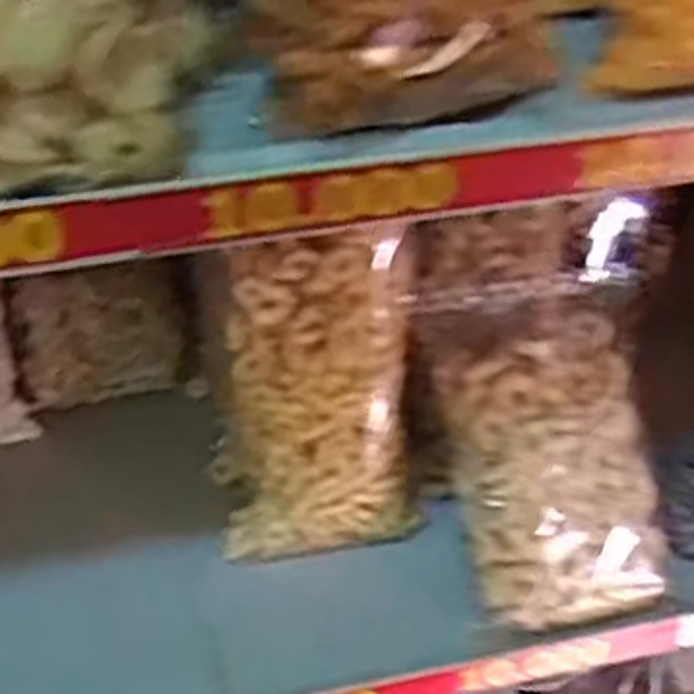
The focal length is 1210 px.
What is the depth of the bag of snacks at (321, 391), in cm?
69.9
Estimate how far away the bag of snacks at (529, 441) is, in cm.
70.7
